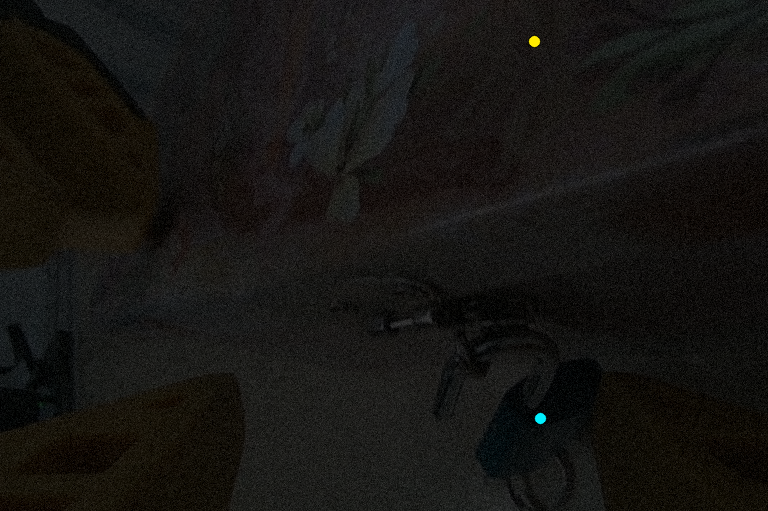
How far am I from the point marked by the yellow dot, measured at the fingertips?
The fingertips are 6.1 centimetres from the point marked by the yellow dot.
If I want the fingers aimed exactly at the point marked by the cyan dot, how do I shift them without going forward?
Approximately 2.4 centimetres to the right and 1.7 centimetres down.
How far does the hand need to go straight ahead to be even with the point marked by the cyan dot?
Close to 1.2 centimetres.
